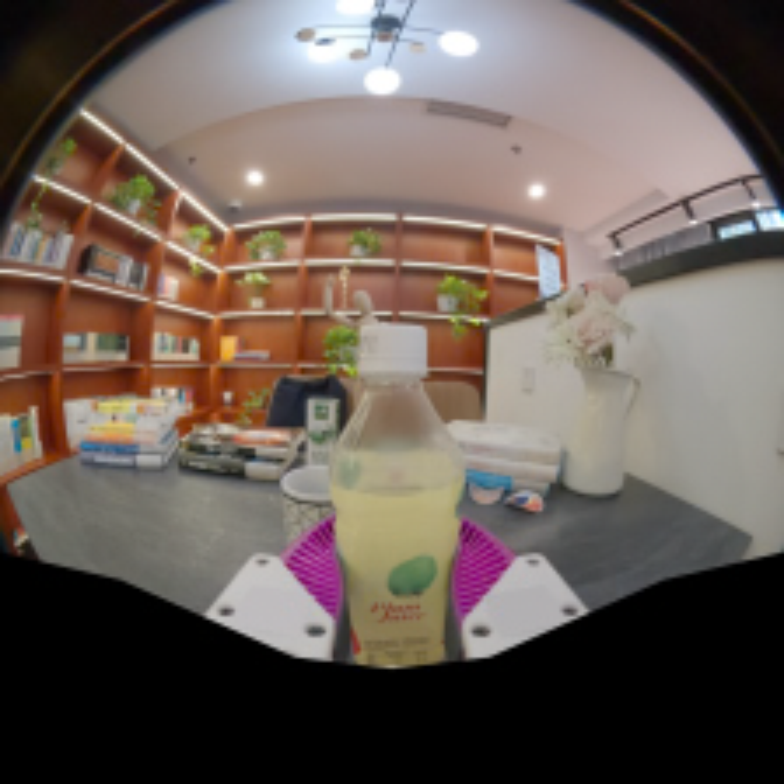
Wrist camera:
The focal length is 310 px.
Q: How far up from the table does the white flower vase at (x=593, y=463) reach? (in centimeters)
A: 19.7cm.
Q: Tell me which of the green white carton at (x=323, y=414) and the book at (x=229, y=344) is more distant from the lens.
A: The book.
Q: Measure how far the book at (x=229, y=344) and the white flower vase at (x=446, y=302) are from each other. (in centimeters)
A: 189.5cm.
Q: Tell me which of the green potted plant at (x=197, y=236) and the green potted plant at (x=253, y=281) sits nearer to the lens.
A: The green potted plant at (x=197, y=236).
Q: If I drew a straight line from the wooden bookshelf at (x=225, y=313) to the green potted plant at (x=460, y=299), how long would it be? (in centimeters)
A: 201.5cm.
